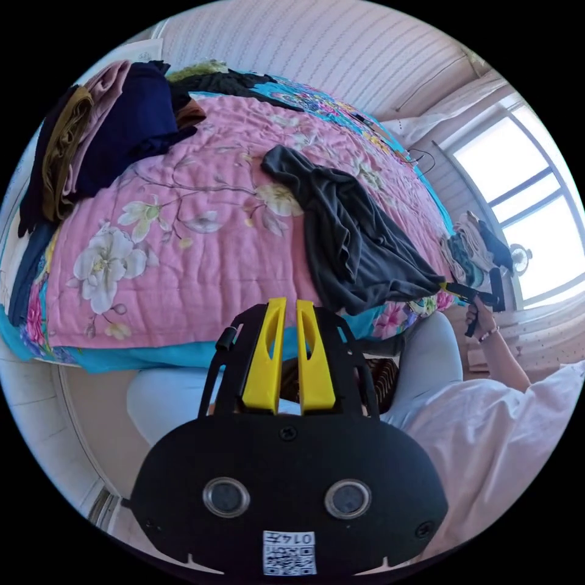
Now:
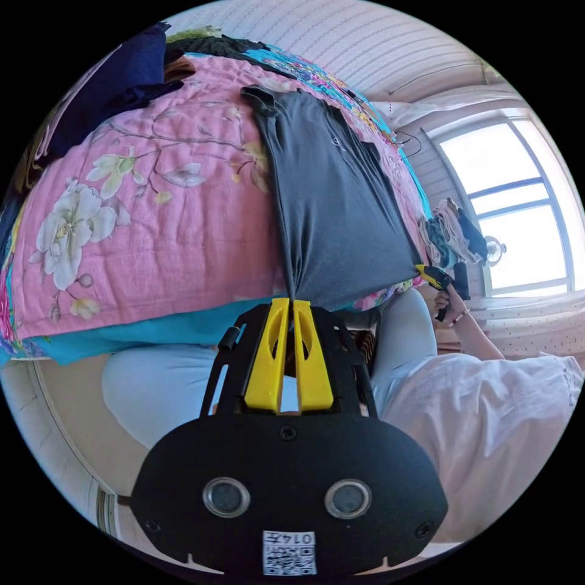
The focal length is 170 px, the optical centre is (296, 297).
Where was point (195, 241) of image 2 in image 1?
[214, 280]
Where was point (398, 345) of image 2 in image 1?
[420, 373]
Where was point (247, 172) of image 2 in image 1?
[259, 216]
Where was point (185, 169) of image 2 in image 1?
[204, 217]
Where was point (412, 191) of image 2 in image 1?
[431, 209]
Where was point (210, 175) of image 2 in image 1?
[226, 221]
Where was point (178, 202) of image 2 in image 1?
[199, 246]
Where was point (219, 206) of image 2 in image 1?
[234, 250]
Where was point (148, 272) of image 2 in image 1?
[174, 306]
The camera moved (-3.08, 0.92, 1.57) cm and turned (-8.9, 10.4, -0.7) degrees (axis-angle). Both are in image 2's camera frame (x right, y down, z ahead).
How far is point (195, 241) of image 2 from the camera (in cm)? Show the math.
In image 1: (214, 280)
Lens distortion: too large to triangulate
Depth: about 16.4 cm
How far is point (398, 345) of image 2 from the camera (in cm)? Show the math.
In image 1: (420, 373)
Lens distortion: too large to triangulate
Depth: about 40.1 cm
